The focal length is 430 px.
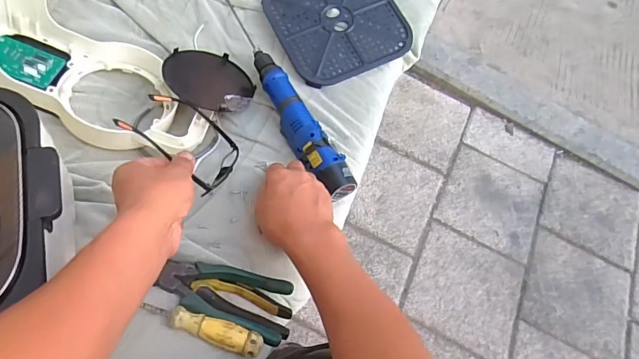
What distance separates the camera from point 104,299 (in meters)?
0.305

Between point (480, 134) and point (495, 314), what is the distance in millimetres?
454

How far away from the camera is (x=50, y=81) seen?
0.582m

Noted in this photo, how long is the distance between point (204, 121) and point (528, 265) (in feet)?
2.718

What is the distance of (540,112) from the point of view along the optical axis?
1.179 metres

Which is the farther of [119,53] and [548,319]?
[548,319]

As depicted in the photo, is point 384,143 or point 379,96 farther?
point 384,143

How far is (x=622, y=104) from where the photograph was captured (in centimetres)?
130.2

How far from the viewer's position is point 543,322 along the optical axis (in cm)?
101.1

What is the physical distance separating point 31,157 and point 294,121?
34.0 centimetres

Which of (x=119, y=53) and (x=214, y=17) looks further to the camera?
(x=214, y=17)

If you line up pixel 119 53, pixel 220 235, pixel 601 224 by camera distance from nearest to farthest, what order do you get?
pixel 220 235, pixel 119 53, pixel 601 224

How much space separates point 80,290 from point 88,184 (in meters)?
0.302

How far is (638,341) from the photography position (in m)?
1.033

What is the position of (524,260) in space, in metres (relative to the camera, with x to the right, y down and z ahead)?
(0.473, 0.186, 1.056)

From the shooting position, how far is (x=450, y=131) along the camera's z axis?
117.0cm

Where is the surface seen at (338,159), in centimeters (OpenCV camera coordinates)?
(2.6, -2.9, 59.9)

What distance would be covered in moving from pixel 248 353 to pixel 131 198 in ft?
0.686

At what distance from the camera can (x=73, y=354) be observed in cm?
26.9

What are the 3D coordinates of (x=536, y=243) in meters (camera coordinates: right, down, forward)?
(0.509, 0.150, 1.071)

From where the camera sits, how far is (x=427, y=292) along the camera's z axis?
0.985 m

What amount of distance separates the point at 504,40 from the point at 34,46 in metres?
1.237

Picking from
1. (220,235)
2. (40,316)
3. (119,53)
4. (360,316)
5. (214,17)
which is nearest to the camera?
(40,316)
